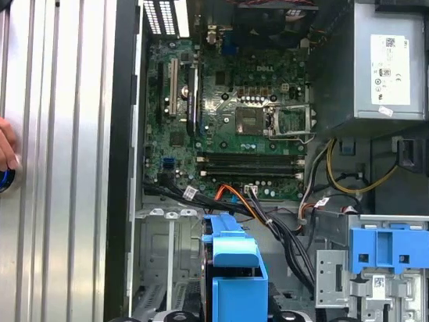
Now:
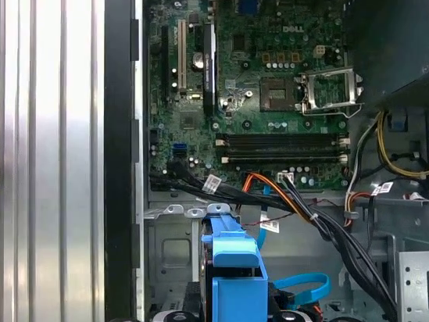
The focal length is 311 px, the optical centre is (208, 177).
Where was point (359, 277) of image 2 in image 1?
[295, 269]
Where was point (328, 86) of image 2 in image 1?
[291, 116]
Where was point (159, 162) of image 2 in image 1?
[152, 172]
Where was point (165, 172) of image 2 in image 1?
[156, 180]
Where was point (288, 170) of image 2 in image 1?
[254, 183]
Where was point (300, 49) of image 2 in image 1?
[270, 85]
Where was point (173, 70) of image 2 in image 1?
[166, 99]
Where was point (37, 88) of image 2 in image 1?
[55, 107]
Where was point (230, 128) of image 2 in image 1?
[209, 147]
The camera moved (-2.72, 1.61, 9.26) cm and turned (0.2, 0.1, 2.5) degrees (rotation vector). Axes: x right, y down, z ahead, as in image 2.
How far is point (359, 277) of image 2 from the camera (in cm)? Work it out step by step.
In image 1: (295, 269)
Lens distortion: small
With the camera's turn undone = (295, 269) rotated by (-0.2, -0.1, -2.5) degrees = (298, 266)
Disparity in x = 298 − 359 = -61 px
Pixels from centre = 298 − 208 = 90 px
Depth = (focal length × move right − pixels from centre × move ahead) / disparity = (311 × (-2.72) − 90 × 9.26) / (-61) = (-845.92 − 833.4) / (-61) = -1679.32 / (-61) = 27.5 cm
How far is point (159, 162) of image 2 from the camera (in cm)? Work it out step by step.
In image 1: (152, 172)
Lens distortion: small
With the camera's turn undone = (152, 172) rotated by (-0.2, -0.1, -2.5) degrees = (151, 176)
Disparity in y = 176 − 162 = 14 px
Pixels from centre = 176 − 177 = -1 px
Depth = (focal length × move down − pixels from centre × move ahead) / disparity = (311 × 1.61 − (-1) × 9.26) / 14 = (500.71 − (-9.26)) / 14 = 509.97 / 14 = 36.4 cm
